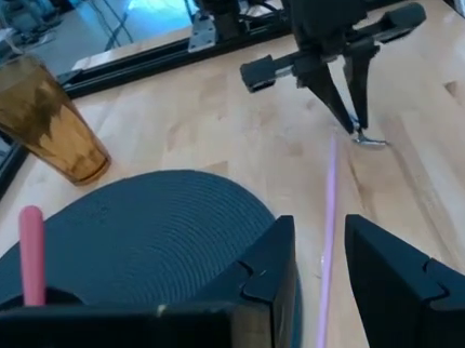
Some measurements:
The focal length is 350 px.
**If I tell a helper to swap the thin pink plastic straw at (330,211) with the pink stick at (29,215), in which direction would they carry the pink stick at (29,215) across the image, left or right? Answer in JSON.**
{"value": "right"}

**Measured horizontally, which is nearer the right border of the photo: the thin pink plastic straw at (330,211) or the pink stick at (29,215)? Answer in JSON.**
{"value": "the thin pink plastic straw"}

